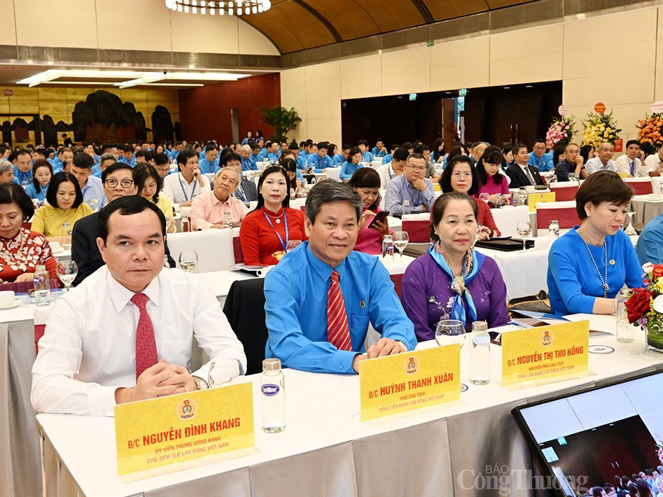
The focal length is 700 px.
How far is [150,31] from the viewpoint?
64.5ft

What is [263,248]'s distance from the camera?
14.1 feet

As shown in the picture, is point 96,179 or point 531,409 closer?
point 531,409

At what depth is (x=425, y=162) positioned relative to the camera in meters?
6.32

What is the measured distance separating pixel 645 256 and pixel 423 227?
7.03 feet

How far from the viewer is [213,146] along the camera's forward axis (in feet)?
41.1

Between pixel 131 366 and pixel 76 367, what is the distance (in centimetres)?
16

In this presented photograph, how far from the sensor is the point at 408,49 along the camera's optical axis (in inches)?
660

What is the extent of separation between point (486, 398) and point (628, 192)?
54.7 inches

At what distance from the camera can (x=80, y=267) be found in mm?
3656

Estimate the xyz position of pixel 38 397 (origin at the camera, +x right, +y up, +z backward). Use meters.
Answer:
(-0.75, -0.38, -1.83)

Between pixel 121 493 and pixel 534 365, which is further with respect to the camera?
pixel 534 365

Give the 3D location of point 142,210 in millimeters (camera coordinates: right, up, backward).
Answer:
(-558, 113, -2100)

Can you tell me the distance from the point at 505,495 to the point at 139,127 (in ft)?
87.8

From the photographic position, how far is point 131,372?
2137 millimetres

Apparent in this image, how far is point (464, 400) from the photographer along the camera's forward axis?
1.82 metres

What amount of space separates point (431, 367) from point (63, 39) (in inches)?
742

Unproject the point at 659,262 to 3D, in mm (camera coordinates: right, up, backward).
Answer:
(1479, -62, -3107)

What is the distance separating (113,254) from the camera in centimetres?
207

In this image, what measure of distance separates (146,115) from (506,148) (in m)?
19.6

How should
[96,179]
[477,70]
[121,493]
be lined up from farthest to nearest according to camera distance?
[477,70]
[96,179]
[121,493]

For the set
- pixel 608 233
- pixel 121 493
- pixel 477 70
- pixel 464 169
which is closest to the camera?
pixel 121 493

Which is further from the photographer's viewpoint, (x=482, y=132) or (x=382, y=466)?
(x=482, y=132)
